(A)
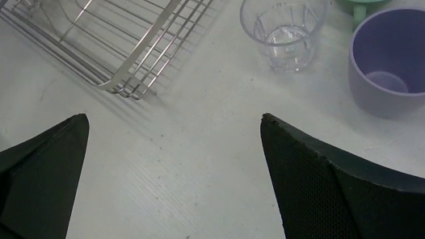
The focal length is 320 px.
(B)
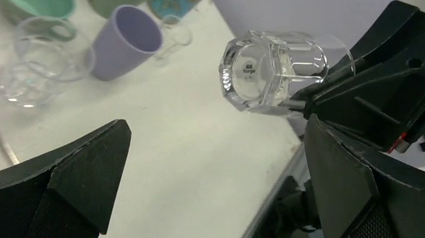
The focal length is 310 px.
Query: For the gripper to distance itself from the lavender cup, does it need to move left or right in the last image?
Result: right
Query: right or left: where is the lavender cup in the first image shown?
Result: right
